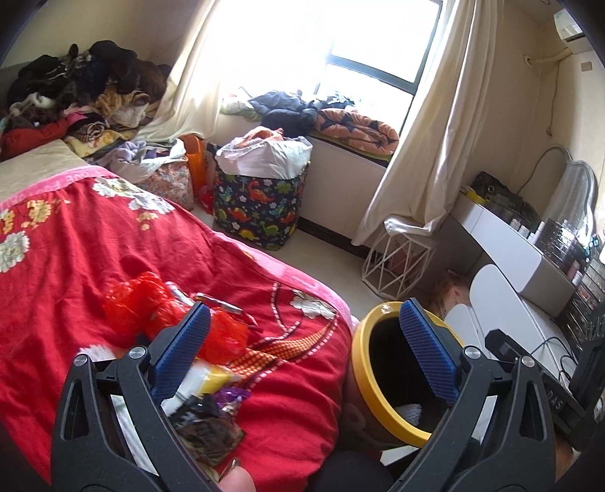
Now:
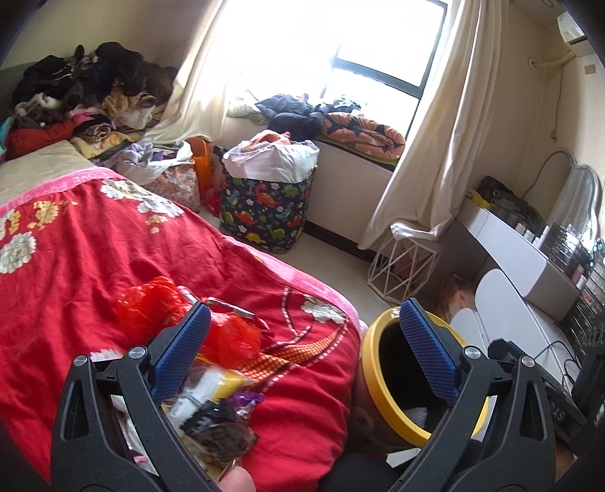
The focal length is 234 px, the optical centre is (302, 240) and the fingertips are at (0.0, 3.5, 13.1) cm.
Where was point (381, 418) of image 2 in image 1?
[371, 416]
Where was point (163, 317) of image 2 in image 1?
[150, 312]
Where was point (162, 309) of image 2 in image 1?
[148, 304]
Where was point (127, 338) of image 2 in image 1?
[116, 334]
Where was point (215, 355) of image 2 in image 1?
[202, 351]
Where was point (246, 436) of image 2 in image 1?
[232, 432]
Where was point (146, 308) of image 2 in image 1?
[133, 304]
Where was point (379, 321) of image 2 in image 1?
[370, 316]
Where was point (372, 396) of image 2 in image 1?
[362, 393]
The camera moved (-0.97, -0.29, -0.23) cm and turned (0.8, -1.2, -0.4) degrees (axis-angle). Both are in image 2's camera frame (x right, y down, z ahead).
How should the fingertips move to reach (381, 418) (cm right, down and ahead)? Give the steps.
Match in image 1: (371, 416)
Lens distortion: too large to triangulate
Depth ≈ 22.3 cm
Right of the camera ≈ 10.2 cm
Down from the camera ≈ 23.0 cm
From the fingertips = (right, down, depth) − fingertips = (10.2, 23.0, 22.3) − (0.0, 3.5, 13.1) = (10.2, 19.5, 9.2) cm
Is that point where the fingertips would close? no
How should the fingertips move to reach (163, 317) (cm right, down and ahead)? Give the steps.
Match in image 1: (150, 312)
Lens distortion: too large to triangulate
Depth ≈ 17.9 cm
Right of the camera ≈ -12.8 cm
Down from the camera ≈ 7.0 cm
From the fingertips = (right, down, depth) − fingertips = (-12.8, 7.0, 17.9) − (0.0, 3.5, 13.1) = (-12.8, 3.5, 4.8) cm
Is that point where the fingertips would close? no
